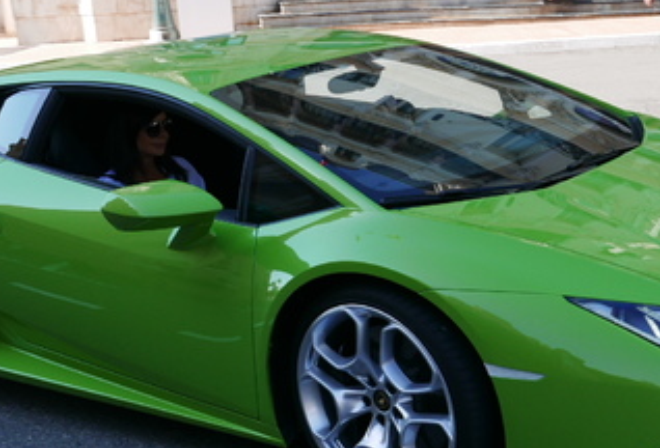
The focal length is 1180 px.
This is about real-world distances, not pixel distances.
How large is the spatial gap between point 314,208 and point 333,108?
54 centimetres

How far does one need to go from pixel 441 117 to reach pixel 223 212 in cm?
88

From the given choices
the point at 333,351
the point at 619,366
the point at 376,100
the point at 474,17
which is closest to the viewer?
the point at 619,366

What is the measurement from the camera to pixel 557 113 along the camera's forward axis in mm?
4428

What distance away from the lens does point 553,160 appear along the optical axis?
393 centimetres

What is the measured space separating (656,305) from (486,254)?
0.49 m

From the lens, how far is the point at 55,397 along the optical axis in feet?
15.2

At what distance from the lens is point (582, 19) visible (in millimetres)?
18075

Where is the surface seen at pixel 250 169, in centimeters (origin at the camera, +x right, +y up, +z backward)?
(-24, 17, -372)

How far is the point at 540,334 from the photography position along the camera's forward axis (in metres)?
3.03

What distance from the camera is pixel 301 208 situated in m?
3.57

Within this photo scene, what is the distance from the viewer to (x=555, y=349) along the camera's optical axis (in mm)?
3008

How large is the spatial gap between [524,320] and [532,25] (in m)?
15.1

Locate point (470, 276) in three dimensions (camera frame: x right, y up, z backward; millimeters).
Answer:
(380, -144, -3178)

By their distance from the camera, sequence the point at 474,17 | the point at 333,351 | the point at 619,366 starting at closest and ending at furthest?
1. the point at 619,366
2. the point at 333,351
3. the point at 474,17

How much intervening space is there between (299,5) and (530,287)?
16.0 m

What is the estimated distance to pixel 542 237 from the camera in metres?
3.28

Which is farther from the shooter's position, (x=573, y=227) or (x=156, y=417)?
(x=156, y=417)

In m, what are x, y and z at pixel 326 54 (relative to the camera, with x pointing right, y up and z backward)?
(-0.01, 0.62, -4.36)

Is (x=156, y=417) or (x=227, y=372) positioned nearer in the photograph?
(x=227, y=372)

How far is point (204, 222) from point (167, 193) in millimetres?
140

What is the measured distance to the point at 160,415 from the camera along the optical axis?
3932mm

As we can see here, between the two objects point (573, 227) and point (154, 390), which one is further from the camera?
point (154, 390)
